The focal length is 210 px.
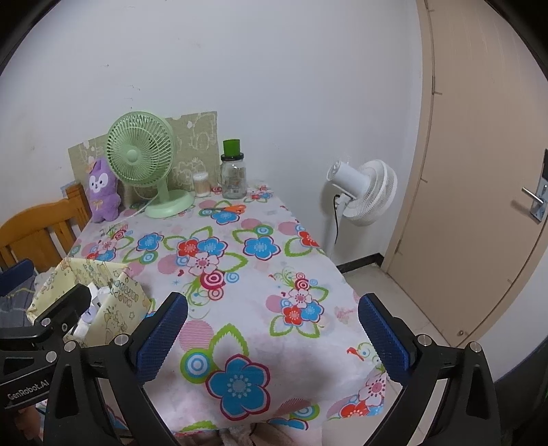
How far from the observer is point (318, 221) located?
1.047m

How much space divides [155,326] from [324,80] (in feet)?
3.018

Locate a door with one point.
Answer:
(480, 171)

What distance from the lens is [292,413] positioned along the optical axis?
19.6cm

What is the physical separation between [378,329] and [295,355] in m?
0.224

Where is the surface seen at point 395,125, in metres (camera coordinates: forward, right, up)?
(0.868, 0.648, 0.579)

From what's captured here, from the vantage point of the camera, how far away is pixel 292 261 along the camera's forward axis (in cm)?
43.2

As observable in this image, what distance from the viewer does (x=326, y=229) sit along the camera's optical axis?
1.096 metres

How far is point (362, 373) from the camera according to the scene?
234 millimetres

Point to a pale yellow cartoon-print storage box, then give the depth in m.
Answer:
(113,308), 0.219 m

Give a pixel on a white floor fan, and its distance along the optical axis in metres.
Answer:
[360, 191], 0.767 metres

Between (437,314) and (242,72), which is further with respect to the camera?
(437,314)

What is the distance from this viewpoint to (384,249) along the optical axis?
1381 mm

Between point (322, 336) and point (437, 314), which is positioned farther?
point (437, 314)

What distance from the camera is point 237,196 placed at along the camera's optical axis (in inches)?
26.48

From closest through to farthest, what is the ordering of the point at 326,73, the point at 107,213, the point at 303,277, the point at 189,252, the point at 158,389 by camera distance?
1. the point at 158,389
2. the point at 303,277
3. the point at 189,252
4. the point at 107,213
5. the point at 326,73

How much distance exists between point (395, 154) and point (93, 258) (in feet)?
4.570

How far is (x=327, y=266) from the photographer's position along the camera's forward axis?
0.423m

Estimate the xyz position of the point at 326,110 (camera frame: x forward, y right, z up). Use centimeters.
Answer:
(74.0, 22.3, 51.3)

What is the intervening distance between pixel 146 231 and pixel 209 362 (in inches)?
16.79
